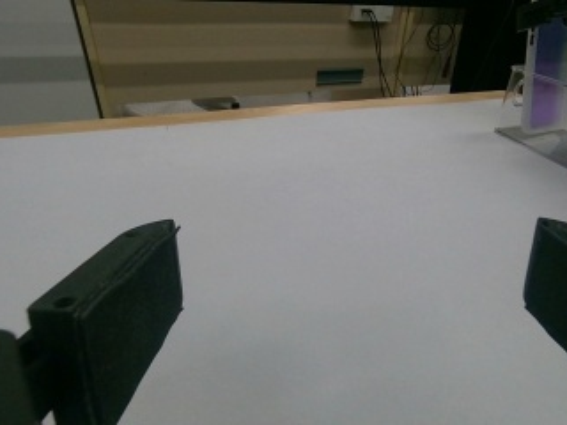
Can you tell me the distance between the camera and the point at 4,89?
1.228m

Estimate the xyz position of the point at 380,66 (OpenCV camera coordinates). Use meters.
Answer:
(0.412, -0.620, 1.598)

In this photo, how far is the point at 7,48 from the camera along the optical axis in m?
1.179

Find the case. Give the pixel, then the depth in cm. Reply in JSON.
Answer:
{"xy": [551, 84], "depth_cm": 37.1}

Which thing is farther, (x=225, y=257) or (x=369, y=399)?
(x=225, y=257)

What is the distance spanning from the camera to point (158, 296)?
0.084m

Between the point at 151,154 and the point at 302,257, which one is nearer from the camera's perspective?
the point at 302,257

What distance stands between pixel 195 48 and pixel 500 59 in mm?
1067

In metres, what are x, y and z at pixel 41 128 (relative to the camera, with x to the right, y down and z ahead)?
(-0.273, -0.096, 0.452)

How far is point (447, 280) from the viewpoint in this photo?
0.220 meters

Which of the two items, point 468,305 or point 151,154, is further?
point 151,154

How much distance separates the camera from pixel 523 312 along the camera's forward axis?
19.8 centimetres

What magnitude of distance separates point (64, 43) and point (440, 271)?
1370 mm

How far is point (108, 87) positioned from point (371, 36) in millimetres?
1002

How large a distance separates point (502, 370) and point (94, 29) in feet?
4.684

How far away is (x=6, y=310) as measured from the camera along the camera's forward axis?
0.199m

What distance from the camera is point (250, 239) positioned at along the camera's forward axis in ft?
0.825

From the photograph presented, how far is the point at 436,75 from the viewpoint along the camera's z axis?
1.707 meters
